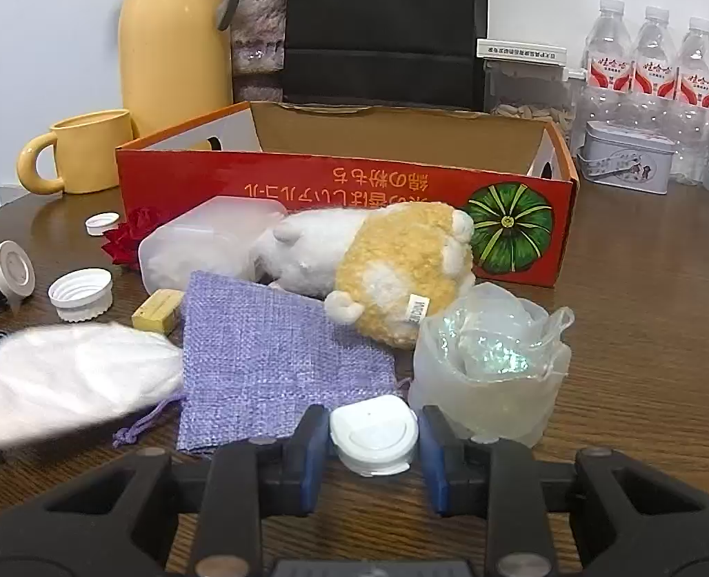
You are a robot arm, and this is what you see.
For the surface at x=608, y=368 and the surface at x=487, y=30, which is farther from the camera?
surface at x=487, y=30
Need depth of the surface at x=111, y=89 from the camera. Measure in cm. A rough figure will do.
88
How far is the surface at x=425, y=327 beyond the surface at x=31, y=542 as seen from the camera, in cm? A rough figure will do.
13
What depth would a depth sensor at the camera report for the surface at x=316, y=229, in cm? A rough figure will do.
27
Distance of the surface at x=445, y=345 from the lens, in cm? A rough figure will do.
17
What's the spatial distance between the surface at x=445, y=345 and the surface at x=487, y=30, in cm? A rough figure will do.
54
